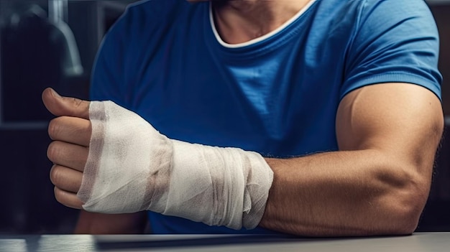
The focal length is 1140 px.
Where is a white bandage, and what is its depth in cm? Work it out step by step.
Position in the image: (170, 173)
Edge pixels: (89, 151), (266, 199)
Size in the image = sqrt((266 - 89)^2 + (199 - 151)^2) = 183 px
Physical size ≈ 18.5 cm
Depth = focal length * physical size / size in the image = 1140 * 18.5 / 183 = 115.2 cm
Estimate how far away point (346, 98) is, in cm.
137.0
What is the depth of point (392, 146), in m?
1.25
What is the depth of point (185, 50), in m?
1.57
